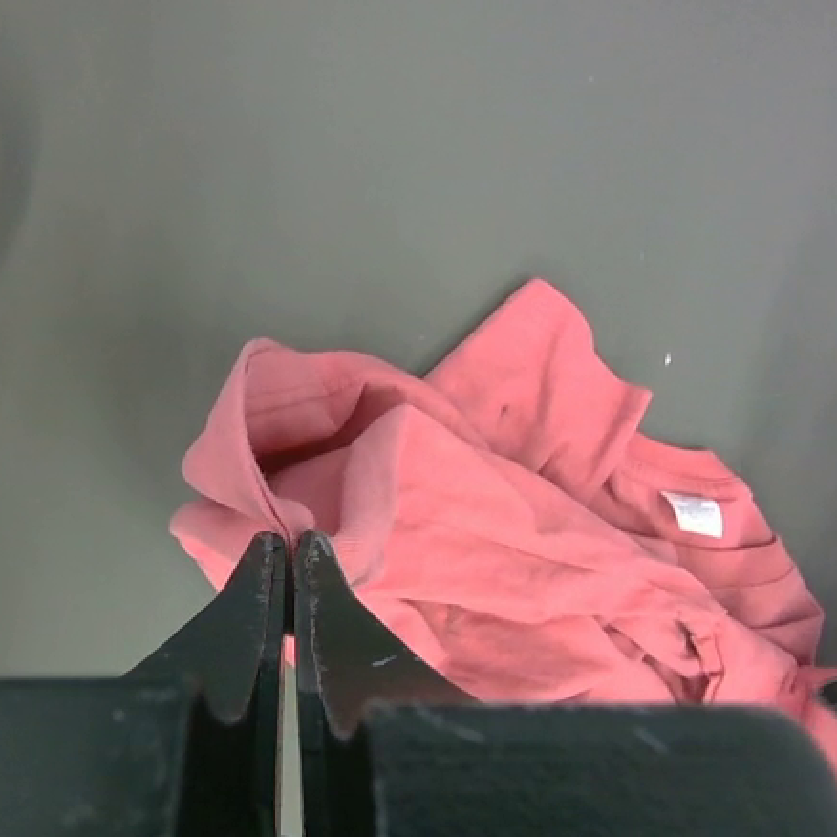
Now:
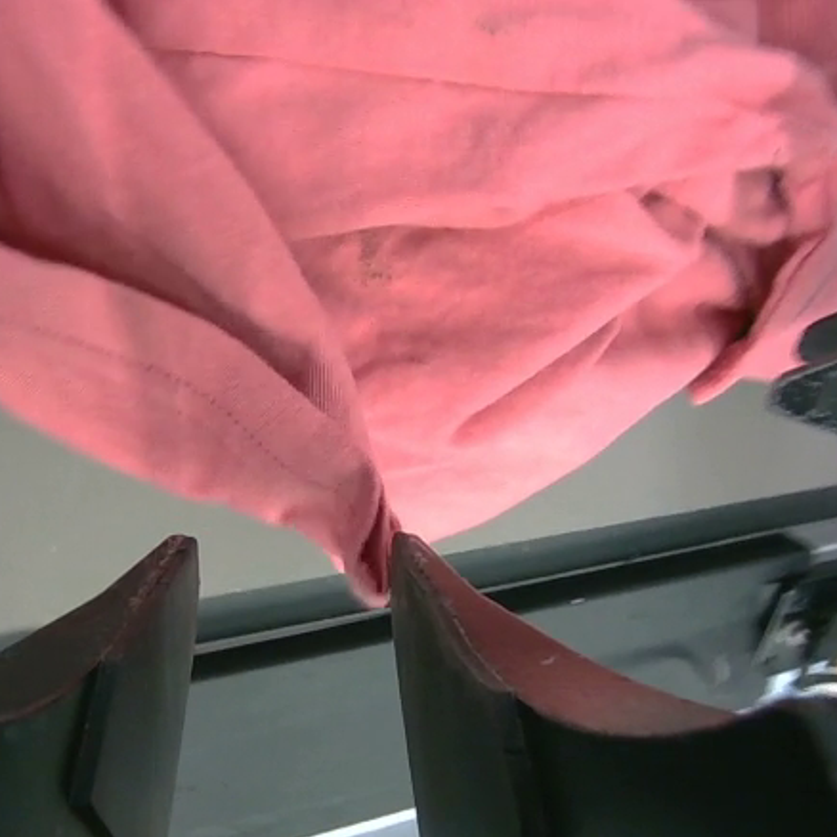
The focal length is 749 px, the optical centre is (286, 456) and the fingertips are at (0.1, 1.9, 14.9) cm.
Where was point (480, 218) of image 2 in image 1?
[526, 615]
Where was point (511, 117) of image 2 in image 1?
[547, 570]
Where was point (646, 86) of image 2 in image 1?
[612, 570]
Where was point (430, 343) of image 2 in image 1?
[478, 675]
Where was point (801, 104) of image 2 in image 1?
[689, 591]
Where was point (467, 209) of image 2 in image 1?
[523, 608]
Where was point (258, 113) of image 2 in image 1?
[430, 543]
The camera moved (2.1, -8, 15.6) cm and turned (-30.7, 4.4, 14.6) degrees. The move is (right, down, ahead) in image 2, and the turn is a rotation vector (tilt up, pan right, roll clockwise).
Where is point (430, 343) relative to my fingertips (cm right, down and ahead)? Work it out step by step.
Match in image 1: (478, 675)
Lens distortion: small
With the camera's turn undone = (478, 675) rotated by (30.7, -4.4, -14.6) degrees = (415, 219)
Disparity in y = 219 - 343 = -124 px
Pixels from centre = 219 - 456 = -237 px
Depth = (focal length * move down - pixels from centre * move ahead) / disparity = (749 * (-8) - (-237) * 15.6) / (-124) = (-5992 - (-3697.2)) / (-124) = -2294.8 / (-124) = 18.5 cm
Right of the camera = (x - centre x) * depth / focal length = (430 - 286) * 18.5 / 749 = 3.6 cm
Down from the camera = (y - centre y) * depth / focal length = (343 - 456) * 18.5 / 749 = -2.8 cm
Offset = (right, down, depth) - fingertips = (3.6, -2.8, 18.5) - (0.1, 1.9, 14.9) = (3.5, -4.7, 3.6) cm
Between the fingers? no
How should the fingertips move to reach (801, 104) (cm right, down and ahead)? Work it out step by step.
Match in image 1: (689, 591)
Lens distortion: small
With the camera's turn undone = (689, 591) rotated by (30.7, -4.4, -14.6) degrees = (616, 75)
Disparity in x = 616 - 801 = -185 px
Pixels from centre = 616 - 286 = 330 px
Depth = (focal length * move right - pixels from centre * move ahead) / disparity = (749 * 2.1 - 330 * 15.6) / (-185) = (1572.9 - 5148) / (-185) = -3575.1 / (-185) = 19.3 cm
Right of the camera ≈ 13.4 cm
Down from the camera ≈ -9.3 cm
Offset = (right, down, depth) - fingertips = (13.4, -9.3, 19.3) - (0.1, 1.9, 14.9) = (13.3, -11.2, 4.4) cm
Between the fingers? no
